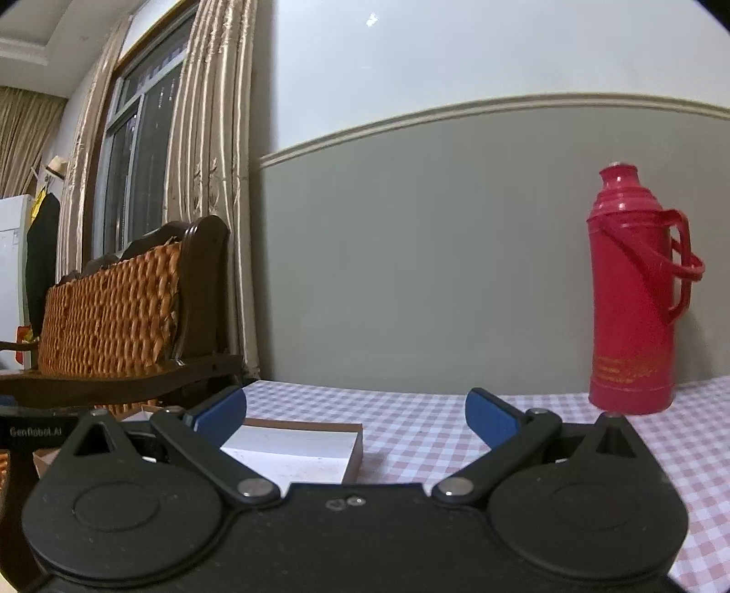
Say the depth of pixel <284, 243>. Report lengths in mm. That's 773 mm.
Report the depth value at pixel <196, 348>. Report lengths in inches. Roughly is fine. It's roughly 27 in from the lens.
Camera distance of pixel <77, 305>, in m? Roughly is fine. About 1.02 m from the camera.
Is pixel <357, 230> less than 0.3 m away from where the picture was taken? No
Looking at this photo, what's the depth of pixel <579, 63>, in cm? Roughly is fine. Roughly 45 cm from the viewpoint.
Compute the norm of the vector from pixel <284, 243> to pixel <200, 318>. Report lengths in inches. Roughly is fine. The distance is about 10 in.
